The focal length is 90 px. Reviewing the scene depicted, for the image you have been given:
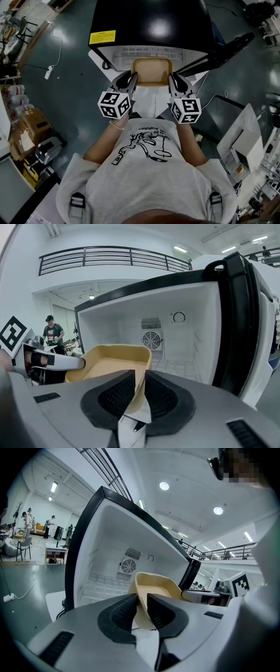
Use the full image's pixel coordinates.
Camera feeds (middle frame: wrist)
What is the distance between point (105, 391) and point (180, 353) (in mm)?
344

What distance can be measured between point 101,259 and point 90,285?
3.337ft

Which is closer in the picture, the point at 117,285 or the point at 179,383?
the point at 179,383

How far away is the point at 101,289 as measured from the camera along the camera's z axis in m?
3.068

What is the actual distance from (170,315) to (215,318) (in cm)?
22.5

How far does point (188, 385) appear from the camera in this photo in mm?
68

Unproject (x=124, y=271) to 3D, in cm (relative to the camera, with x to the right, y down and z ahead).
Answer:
(-49.5, -196.5, 219.5)

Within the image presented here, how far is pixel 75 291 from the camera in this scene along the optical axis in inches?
105.11

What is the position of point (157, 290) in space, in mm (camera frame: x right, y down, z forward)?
(30, -77, 132)

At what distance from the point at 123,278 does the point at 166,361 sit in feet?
8.883

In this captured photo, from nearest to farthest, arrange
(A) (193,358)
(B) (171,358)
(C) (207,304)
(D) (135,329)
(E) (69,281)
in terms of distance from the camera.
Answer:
(C) (207,304)
(A) (193,358)
(B) (171,358)
(D) (135,329)
(E) (69,281)

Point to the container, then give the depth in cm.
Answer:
[110, 359], 19.6 cm

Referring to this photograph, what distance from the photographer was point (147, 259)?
2482mm

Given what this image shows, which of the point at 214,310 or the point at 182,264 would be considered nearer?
the point at 214,310

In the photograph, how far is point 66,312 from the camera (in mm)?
3726

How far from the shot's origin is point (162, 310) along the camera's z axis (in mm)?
332

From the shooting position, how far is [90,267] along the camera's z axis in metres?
1.824

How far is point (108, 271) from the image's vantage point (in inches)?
79.82
